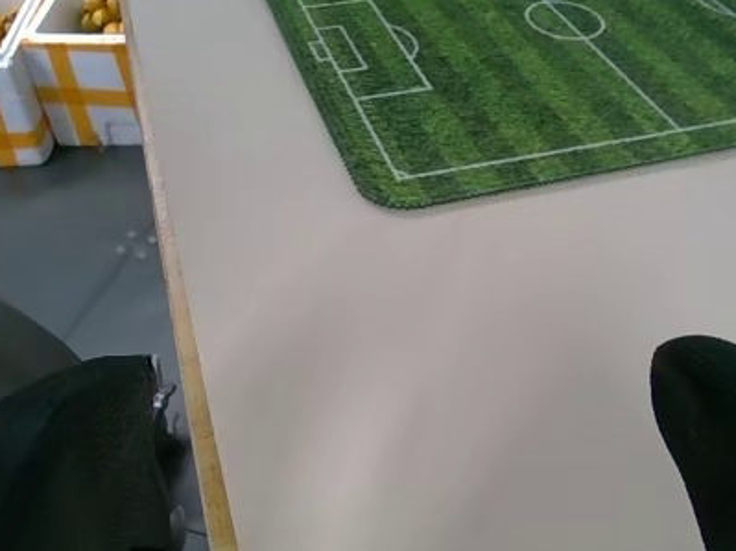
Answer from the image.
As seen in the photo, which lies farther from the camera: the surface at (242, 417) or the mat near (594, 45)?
mat near (594, 45)
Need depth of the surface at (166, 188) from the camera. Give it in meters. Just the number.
0.238
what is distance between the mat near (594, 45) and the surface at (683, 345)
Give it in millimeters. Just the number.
238
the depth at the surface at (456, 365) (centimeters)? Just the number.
18.1
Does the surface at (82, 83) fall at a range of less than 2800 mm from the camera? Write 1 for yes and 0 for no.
1
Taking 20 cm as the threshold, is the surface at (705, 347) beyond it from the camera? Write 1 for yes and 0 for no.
0
